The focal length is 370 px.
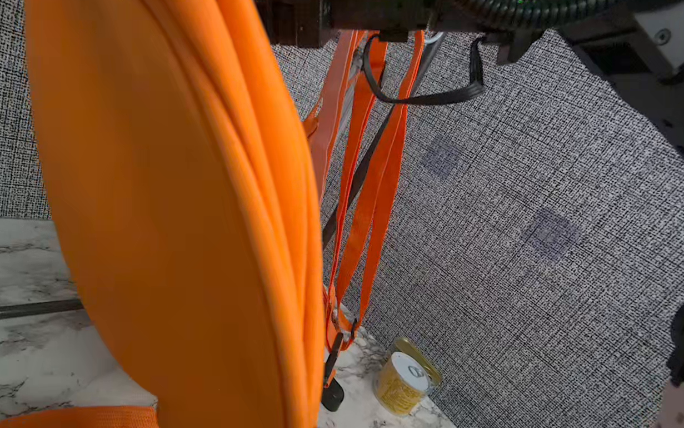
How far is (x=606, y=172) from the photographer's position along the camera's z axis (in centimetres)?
65.2

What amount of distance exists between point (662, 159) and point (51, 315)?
846mm

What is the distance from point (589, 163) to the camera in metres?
0.66

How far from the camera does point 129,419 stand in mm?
322

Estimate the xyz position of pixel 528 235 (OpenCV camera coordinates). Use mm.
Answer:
(312, 37, 698)

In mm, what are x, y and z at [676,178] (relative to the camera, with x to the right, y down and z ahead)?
(464, -45, 611)

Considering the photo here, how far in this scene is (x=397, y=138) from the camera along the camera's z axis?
1.528 ft

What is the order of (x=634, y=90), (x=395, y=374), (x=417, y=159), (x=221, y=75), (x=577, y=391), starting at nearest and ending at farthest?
1. (x=221, y=75)
2. (x=634, y=90)
3. (x=395, y=374)
4. (x=577, y=391)
5. (x=417, y=159)

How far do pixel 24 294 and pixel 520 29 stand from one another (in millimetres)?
519

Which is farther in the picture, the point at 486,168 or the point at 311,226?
the point at 486,168

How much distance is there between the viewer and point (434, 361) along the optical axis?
765 mm

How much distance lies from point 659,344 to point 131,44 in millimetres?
757

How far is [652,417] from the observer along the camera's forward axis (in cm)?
60.5

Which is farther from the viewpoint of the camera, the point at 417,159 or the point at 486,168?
the point at 417,159

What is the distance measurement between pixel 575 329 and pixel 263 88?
72.4 cm

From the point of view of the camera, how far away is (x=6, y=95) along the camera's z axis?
429 millimetres

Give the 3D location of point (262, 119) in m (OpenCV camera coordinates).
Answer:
(-0.016, -0.018, 0.074)

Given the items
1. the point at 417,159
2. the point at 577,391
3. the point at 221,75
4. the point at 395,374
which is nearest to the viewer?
the point at 221,75

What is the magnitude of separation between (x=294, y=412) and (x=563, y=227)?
27.74 inches

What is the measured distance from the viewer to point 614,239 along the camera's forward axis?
639mm

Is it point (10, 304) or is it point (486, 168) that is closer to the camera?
point (10, 304)

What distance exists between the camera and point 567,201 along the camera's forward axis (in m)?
0.67

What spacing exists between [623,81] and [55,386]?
50.3cm
